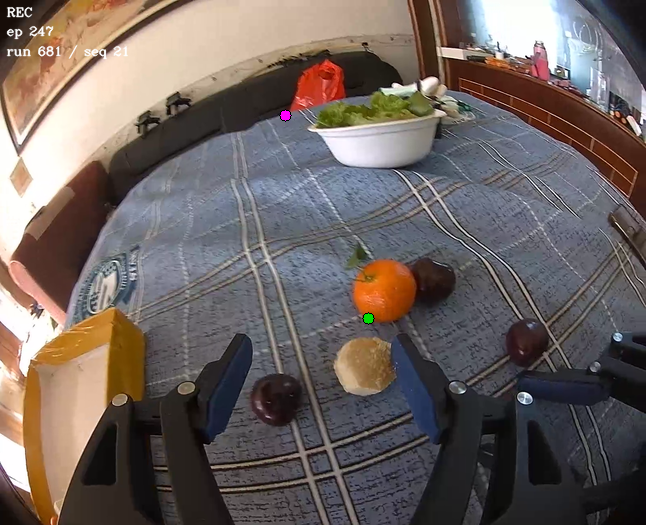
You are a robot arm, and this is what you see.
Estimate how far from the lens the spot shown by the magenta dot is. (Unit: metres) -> 0.468
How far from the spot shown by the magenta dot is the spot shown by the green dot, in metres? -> 0.507
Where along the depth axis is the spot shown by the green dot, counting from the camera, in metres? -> 0.143
